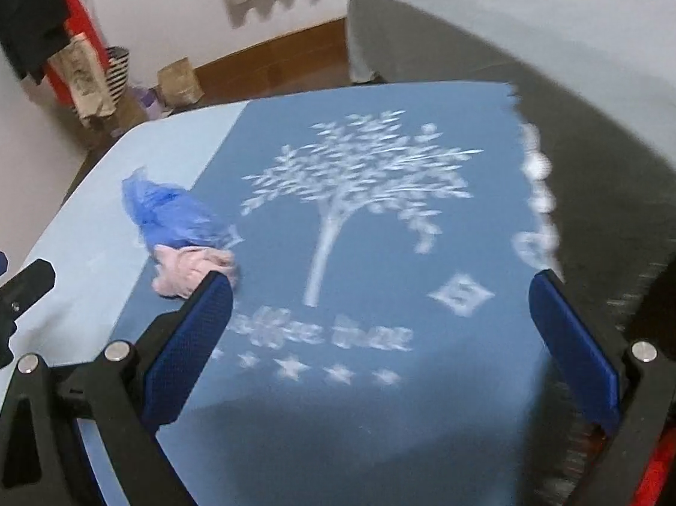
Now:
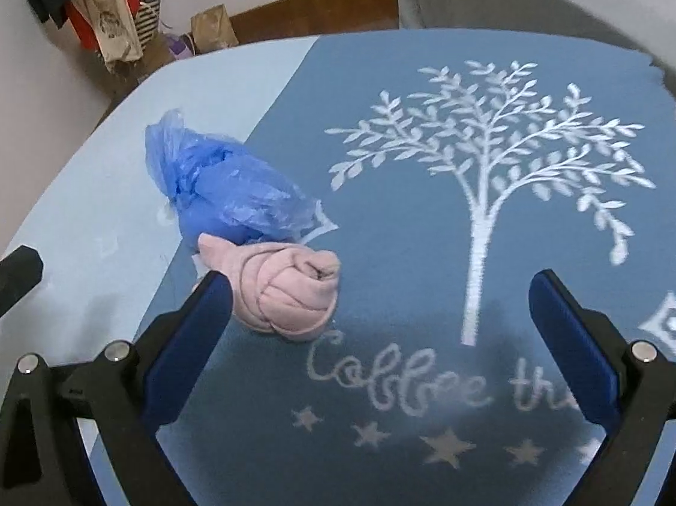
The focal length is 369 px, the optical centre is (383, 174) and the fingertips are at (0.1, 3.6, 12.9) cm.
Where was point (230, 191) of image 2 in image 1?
[175, 219]
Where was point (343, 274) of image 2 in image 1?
[241, 266]
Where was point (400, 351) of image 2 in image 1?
[270, 310]
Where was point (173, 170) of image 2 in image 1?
[141, 208]
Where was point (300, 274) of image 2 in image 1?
[210, 263]
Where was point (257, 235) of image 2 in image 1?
[190, 244]
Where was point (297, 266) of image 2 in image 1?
[208, 258]
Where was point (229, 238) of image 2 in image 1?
[172, 246]
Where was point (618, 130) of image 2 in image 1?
[454, 157]
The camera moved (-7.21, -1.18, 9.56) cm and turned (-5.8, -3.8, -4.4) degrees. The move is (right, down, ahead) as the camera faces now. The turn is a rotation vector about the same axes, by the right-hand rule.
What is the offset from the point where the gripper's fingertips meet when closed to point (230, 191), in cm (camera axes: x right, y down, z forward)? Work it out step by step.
Match in image 1: (175, 219)
Lens distortion: too large to triangulate
Estimated depth ≈ 17.1 cm
Right of the camera ≈ -7.5 cm
Down from the camera ≈ 0.8 cm
From the fingertips = (right, down, depth) - fingertips = (-7.5, 0.8, 17.1) - (0.1, 3.6, 12.9) = (-7.6, -2.8, 4.2) cm
Between the fingers? no
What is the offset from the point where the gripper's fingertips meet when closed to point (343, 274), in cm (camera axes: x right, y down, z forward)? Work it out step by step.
Match in image 1: (241, 266)
Lens distortion: too large to triangulate
Estimated depth ≈ 17.0 cm
Right of the camera = (x - centre x) * depth / focal length = (343 - 383) * 17.0 / 369 = -1.8 cm
Down from the camera = (y - centre y) * depth / focal length = (274 - 174) * 17.0 / 369 = 4.6 cm
From the fingertips = (right, down, depth) - fingertips = (-1.8, 4.6, 17.0) - (0.1, 3.6, 12.9) = (-1.9, 1.0, 4.1) cm
Between the fingers? no
